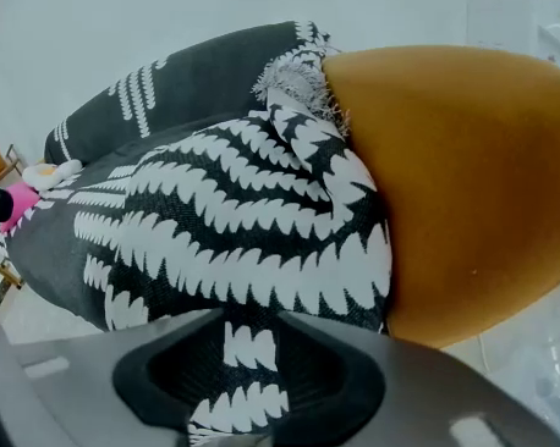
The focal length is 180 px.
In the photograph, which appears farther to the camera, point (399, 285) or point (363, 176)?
point (363, 176)

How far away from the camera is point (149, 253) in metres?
0.127

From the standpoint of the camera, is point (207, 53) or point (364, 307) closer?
point (364, 307)

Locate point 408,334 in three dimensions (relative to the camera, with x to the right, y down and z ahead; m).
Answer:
(0.081, 0.067, 0.094)

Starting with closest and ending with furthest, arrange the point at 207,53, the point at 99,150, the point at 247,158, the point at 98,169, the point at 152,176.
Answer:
the point at 152,176 < the point at 247,158 < the point at 207,53 < the point at 98,169 < the point at 99,150

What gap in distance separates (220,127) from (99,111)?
30.24 inches

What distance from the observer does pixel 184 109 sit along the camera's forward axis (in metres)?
0.478

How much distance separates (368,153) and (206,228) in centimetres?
16.3

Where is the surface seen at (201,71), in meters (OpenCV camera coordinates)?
(-0.221, -0.459, 0.421)

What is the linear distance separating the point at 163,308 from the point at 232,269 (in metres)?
0.063

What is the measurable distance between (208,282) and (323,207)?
136mm

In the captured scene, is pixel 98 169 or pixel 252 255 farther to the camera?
pixel 98 169

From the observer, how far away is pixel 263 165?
9.12 inches

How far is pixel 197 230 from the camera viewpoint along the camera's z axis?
15.0 cm

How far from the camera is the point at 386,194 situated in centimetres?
12.9

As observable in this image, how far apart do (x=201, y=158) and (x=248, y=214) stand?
0.083 m

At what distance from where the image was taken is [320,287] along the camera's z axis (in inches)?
4.65

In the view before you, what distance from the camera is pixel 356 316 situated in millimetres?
105

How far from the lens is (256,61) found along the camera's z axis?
0.408 meters

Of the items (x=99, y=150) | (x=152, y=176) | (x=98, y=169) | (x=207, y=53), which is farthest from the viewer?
(x=99, y=150)

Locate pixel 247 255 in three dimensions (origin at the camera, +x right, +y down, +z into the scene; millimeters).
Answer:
(-26, 27, 147)

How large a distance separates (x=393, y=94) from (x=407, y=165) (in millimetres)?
62

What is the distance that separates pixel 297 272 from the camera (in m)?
0.131
